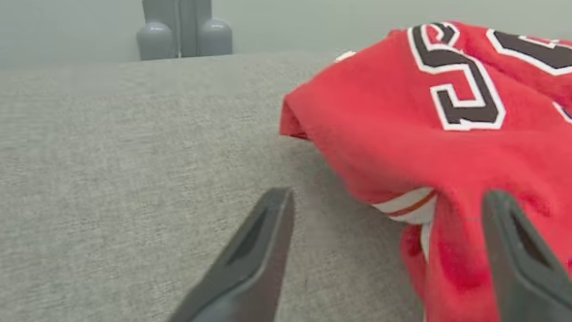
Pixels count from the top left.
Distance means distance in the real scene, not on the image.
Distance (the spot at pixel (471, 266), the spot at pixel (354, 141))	6.3 cm
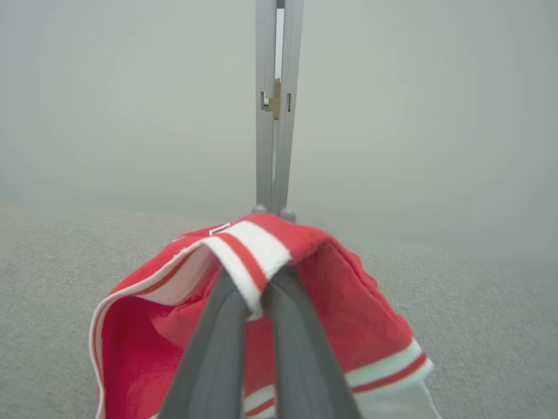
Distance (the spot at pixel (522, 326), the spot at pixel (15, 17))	100.8 cm
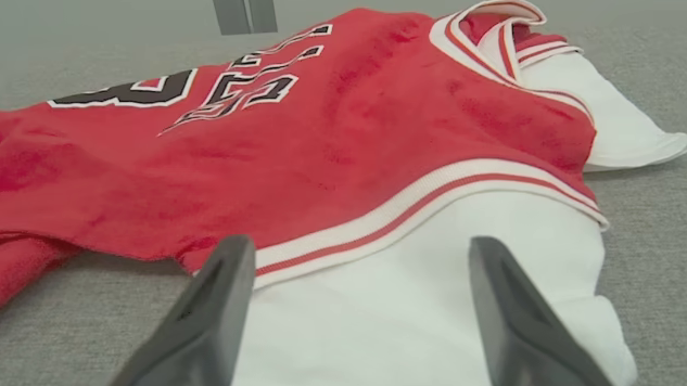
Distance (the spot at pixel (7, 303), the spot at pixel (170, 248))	6.5 cm
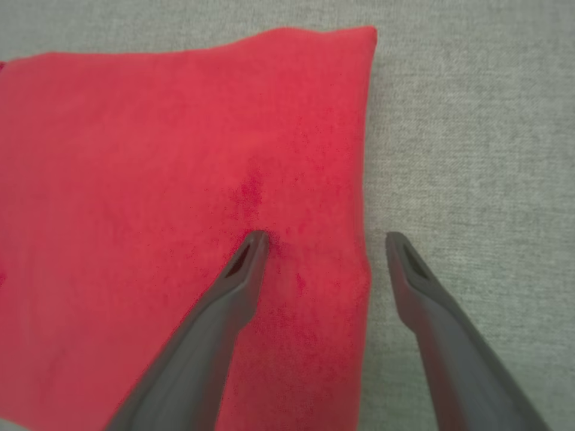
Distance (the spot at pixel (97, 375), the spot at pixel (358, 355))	10.6 cm
